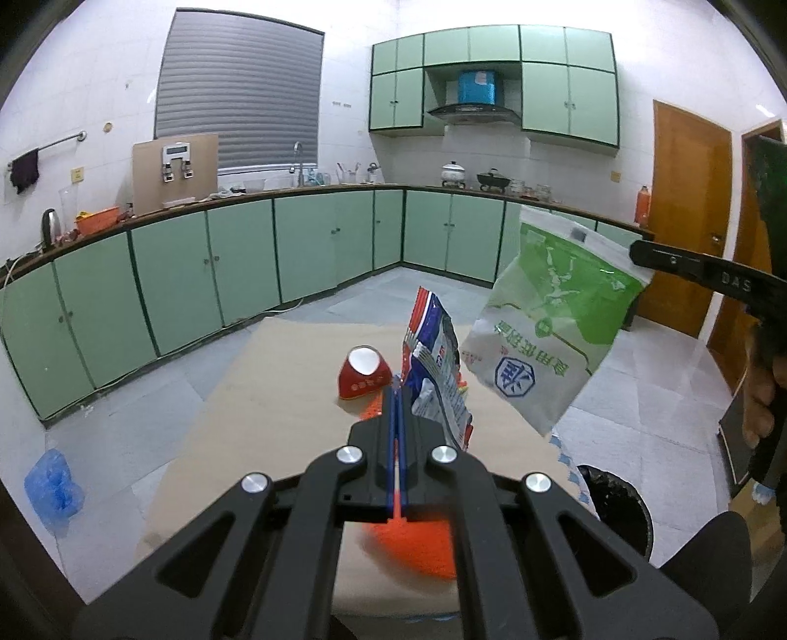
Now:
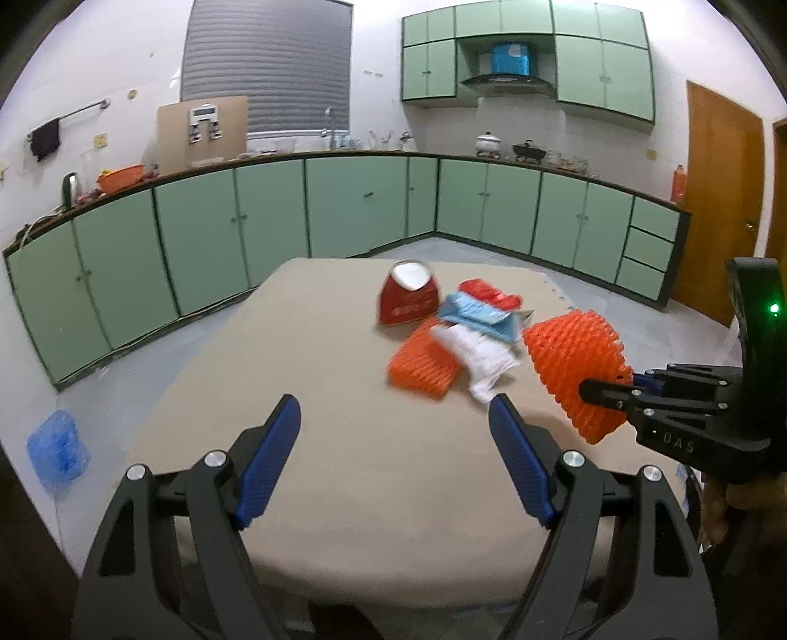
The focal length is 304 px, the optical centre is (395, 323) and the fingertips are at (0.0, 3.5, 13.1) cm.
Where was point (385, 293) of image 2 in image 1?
[343, 375]
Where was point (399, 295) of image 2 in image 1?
[355, 377]
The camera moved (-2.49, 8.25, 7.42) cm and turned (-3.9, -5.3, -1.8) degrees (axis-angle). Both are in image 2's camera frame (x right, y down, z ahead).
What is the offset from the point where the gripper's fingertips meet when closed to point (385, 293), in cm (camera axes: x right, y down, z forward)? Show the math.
Match in image 1: (343, 375)
Lens distortion: small
Corrected for the turn = (343, 375) rotated by (3.9, 5.3, 1.8) degrees = (371, 352)
Disparity in y = 352 - 293 = 59 px
Pixels from centre = 352 - 323 = 29 px
Depth = (focal length * move down - pixels from centre * move ahead) / disparity = (304 * 8.25 - 29 * 7.42) / 59 = (2508 - 215.18) / 59 = 2292.82 / 59 = 38.9 cm
Right of the camera = (x - centre x) * depth / focal length = (385 - 395) * 38.9 / 304 = -1.3 cm
Down from the camera = (y - centre y) * depth / focal length = (293 - 323) * 38.9 / 304 = -3.8 cm
From the fingertips = (right, down, depth) - fingertips = (-1.3, -3.8, 38.9) - (0.0, 3.5, 13.1) = (-1.3, -7.3, 25.8) cm
Would closing now pinch that exact spot? no
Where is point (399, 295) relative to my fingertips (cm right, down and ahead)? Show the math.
Match in image 1: (355, 377)
Lens distortion: small
Corrected for the turn = (355, 377) rotated by (3.9, 5.3, 1.8) degrees = (382, 355)
Disparity in y = 355 - 295 = 60 px
Pixels from centre = 355 - 323 = 32 px
Depth = (focal length * move down - pixels from centre * move ahead) / disparity = (304 * 8.25 - 32 * 7.42) / 60 = (2508 - 237.44) / 60 = 2270.56 / 60 = 37.8 cm
Right of the camera = (x - centre x) * depth / focal length = (399 - 395) * 37.8 / 304 = 0.5 cm
Down from the camera = (y - centre y) * depth / focal length = (295 - 323) * 37.8 / 304 = -3.5 cm
From the fingertips = (right, down, depth) - fingertips = (0.5, -3.5, 37.8) - (0.0, 3.5, 13.1) = (0.5, -7.0, 24.7) cm
Would closing now pinch that exact spot? no
